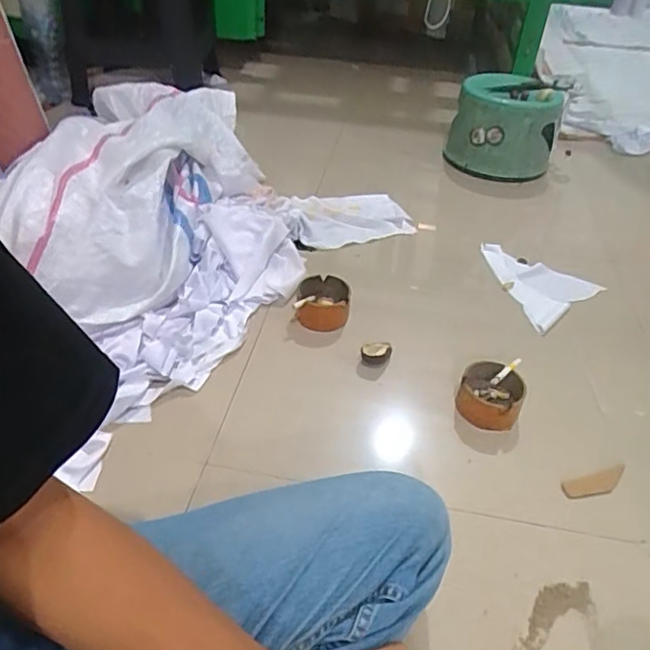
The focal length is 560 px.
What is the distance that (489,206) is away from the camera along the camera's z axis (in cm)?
134.7

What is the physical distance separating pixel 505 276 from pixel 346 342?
353 mm

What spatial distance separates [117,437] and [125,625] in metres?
0.37

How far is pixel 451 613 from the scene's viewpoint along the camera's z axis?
0.55m

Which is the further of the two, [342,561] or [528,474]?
[528,474]

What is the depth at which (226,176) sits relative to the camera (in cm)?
103.8

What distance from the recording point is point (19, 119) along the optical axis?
0.99 meters

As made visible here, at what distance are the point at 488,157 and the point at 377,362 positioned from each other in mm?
743

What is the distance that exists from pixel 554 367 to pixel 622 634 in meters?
0.37

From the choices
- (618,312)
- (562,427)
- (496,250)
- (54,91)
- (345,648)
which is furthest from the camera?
(54,91)

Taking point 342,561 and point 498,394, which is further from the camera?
point 498,394

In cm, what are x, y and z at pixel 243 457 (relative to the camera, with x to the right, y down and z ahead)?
(-9.9, 16.0, 68.1)

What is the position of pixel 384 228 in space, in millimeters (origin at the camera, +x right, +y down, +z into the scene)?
(117, -192, 1116)

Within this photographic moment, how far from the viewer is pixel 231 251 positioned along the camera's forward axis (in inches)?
36.56

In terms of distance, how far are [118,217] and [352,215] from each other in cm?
49.2

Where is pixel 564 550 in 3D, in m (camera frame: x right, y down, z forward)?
(0.262, 0.246, 0.613)

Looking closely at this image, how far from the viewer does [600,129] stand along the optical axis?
1687 millimetres

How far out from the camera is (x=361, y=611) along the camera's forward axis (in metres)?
0.44

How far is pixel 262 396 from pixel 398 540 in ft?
1.12

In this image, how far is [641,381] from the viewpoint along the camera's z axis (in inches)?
32.42

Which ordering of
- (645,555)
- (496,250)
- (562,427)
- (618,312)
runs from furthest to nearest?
(496,250), (618,312), (562,427), (645,555)

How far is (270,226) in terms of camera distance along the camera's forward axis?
981 mm

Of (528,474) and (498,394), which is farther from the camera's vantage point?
(498,394)
